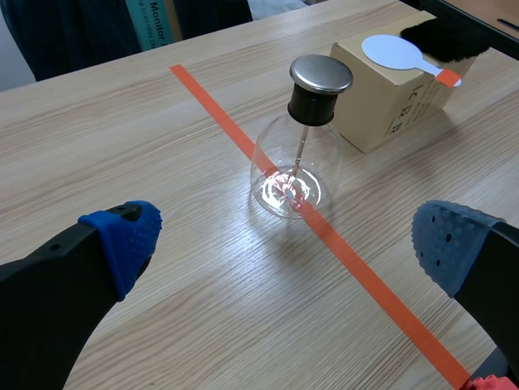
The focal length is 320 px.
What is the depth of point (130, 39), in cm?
54.2
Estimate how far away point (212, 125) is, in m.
0.420
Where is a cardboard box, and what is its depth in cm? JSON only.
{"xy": [384, 101], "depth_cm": 34.8}
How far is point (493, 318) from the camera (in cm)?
7.7
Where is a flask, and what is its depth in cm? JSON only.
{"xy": [296, 166], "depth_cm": 29.4}
